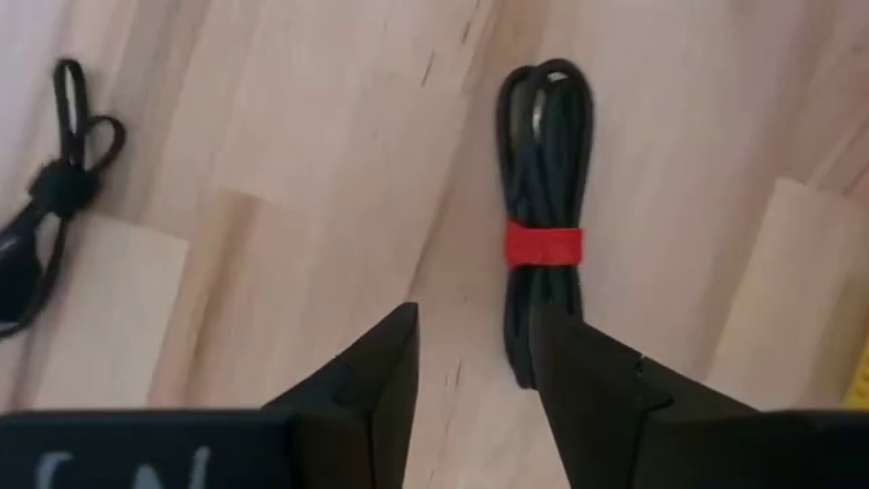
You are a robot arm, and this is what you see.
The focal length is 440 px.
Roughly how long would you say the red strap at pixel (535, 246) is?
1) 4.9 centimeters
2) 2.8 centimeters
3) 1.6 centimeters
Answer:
2) 2.8 centimeters
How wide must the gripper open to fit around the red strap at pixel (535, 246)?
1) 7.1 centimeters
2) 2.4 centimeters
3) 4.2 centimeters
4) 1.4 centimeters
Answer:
4) 1.4 centimeters
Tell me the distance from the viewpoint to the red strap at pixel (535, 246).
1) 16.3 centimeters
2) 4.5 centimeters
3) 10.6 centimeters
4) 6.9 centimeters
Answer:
1) 16.3 centimeters
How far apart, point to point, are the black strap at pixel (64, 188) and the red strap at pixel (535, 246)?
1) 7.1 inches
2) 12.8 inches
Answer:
1) 7.1 inches
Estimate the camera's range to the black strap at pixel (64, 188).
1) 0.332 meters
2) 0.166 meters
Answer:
2) 0.166 meters
